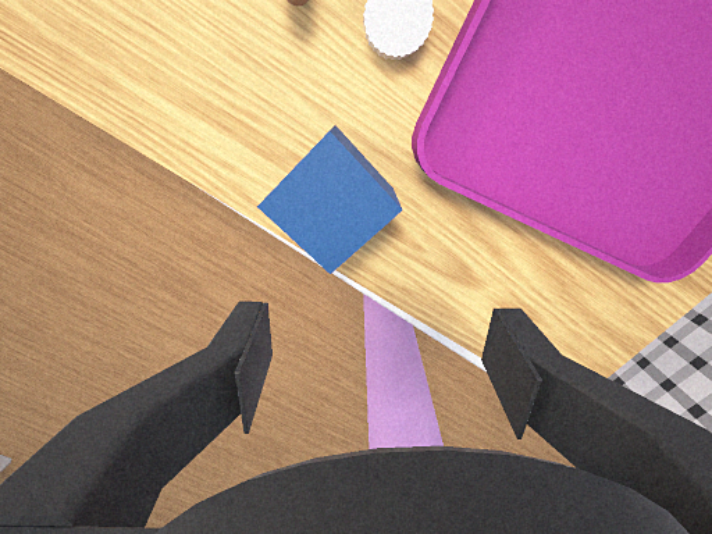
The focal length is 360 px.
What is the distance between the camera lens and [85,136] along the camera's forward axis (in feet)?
3.518

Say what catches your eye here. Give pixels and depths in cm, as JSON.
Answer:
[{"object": "cube", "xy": [331, 200], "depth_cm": 19.8}, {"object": "tray", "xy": [583, 125], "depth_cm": 23.2}, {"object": "cap", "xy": [397, 25], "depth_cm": 19.8}]

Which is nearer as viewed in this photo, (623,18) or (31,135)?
(623,18)

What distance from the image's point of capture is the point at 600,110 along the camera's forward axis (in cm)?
22.8

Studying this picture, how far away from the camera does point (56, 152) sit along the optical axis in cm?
109.0

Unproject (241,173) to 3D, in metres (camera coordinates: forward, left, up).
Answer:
(0.247, 0.078, 0.064)

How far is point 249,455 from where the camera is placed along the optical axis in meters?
1.620

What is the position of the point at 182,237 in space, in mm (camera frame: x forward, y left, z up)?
(1200, 569, 98)

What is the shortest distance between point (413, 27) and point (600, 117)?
0.132 metres

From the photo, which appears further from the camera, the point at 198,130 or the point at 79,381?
the point at 79,381

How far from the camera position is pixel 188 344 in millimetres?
1375

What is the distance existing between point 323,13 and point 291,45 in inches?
0.99

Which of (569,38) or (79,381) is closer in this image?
(569,38)

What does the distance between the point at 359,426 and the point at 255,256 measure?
85.5 centimetres

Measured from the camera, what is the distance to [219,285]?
4.178ft

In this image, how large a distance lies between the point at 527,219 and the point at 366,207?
0.366 feet

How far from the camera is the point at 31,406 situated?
4.932ft

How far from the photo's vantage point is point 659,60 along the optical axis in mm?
217
